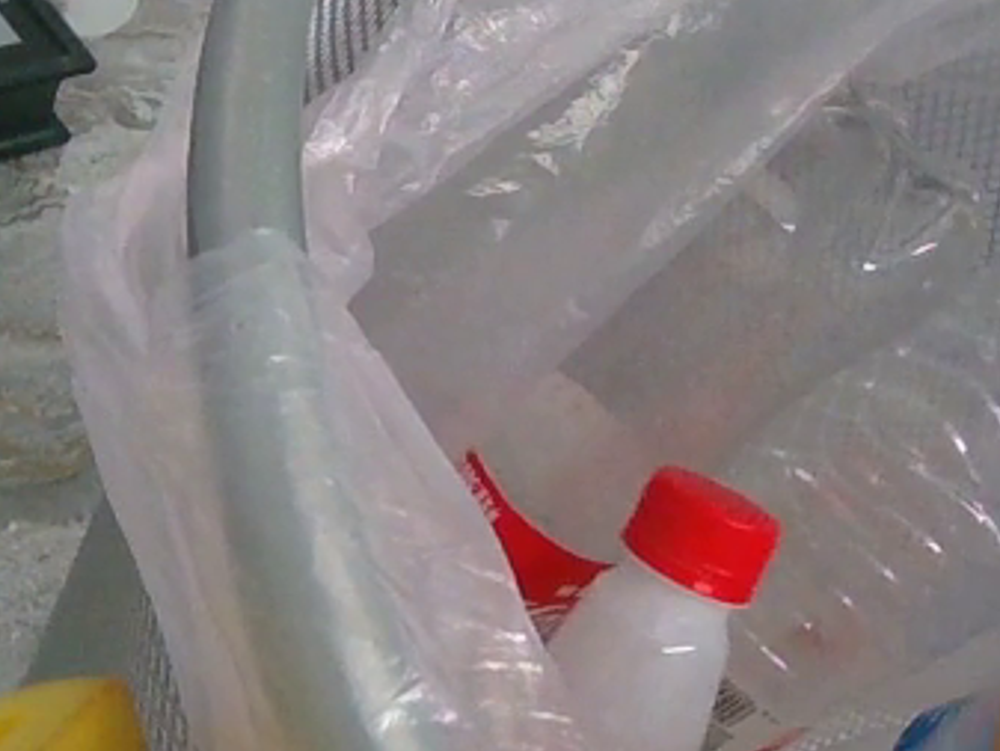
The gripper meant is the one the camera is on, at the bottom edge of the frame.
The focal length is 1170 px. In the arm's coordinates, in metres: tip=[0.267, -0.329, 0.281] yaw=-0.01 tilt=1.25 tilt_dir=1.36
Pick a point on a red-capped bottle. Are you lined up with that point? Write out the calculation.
Red-capped bottle: pixel (669, 612)
Spot straight below the gripper: below the picture
Offset right in the picture ~ 0.082 m
Offset up in the picture ~ 0.078 m
Picture right, in the arm's axes = (cos(yaw), sin(yaw)) = (cos(-0.01), sin(-0.01)) = (1.000, -0.010)
Picture up, in the arm's axes = (-sin(yaw), cos(yaw)) = (0.010, 1.000)
Move = offset right * picture right + offset up * picture up = 0.082 * (1.000, -0.010) + 0.078 * (0.010, 1.000) = (0.083, 0.077) m
Target = tip + move = (0.267, -0.329) + (0.083, 0.077) = (0.350, -0.252) m
Distance to move = sqrt(0.083**2 + 0.077**2) = 0.113 m
Lined up (within 0.02 m)? 0.113 >= 0.02, so no
